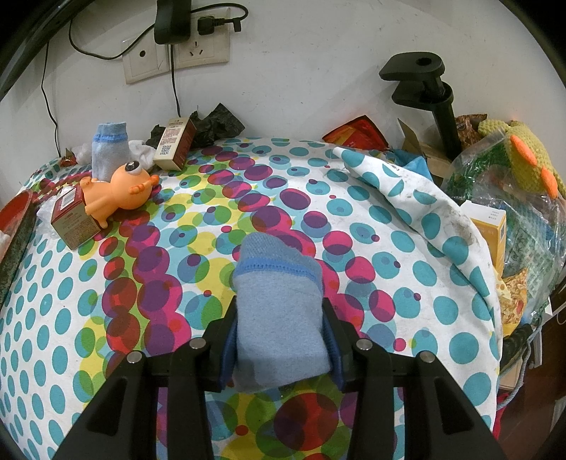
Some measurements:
Along the viewing direction, how far away is the spot at pixel [252, 192], in cm? Answer in JSON.
=> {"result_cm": 19.9}
Which is further off, the spot at pixel [132, 270] or the spot at pixel [296, 285]? Answer in JSON.
=> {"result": "spot at pixel [132, 270]"}
How far into the scene is the spot at pixel [161, 256], counting from the camera, in cm? Answer in JSON.
=> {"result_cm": 15.0}
In this image, is the spot at pixel [139, 112] over 61 centimetres away from the camera? Answer in JSON.
=> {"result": false}
What distance is the spot at pixel [320, 263] from the camera at, in cm? Answer in JSON.
=> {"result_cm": 15.0}
